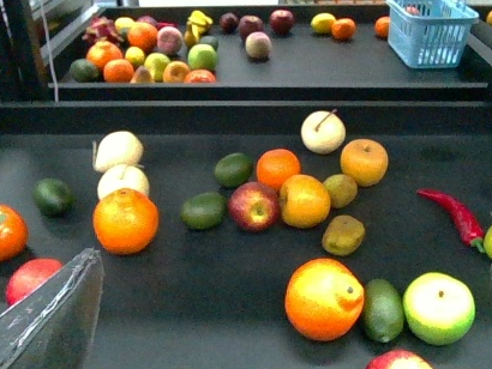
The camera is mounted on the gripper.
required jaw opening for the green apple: 85 mm
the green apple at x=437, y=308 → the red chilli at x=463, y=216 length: 244 mm
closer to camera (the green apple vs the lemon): The green apple
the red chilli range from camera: 763 mm
